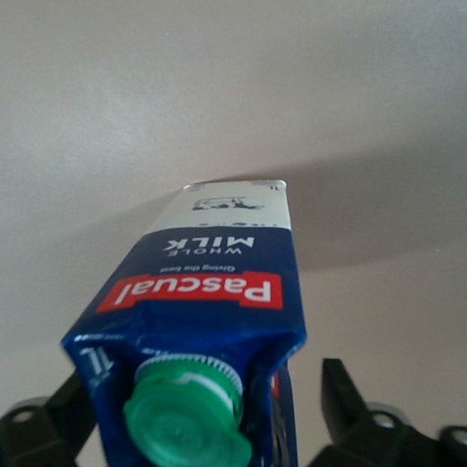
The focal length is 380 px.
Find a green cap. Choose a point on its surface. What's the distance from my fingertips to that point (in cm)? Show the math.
Where the fingertips would meet: at (215, 380), depth ≈ 16.4 cm
Green cap: at (182, 412), depth ≈ 9.4 cm
Ahead = object depth − fingertip depth = 9.4 − 16.4 = -7.0 cm
Right of the fingertips ≈ -0.4 cm
Down from the fingertips ≈ -1.8 cm
Total distance = √(ahead² + right² + down²) = √((-7.0)² + (-0.4)² + (-1.8)²) = 7.2 cm
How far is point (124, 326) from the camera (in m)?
0.104
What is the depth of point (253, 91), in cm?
25.4
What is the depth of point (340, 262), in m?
0.294
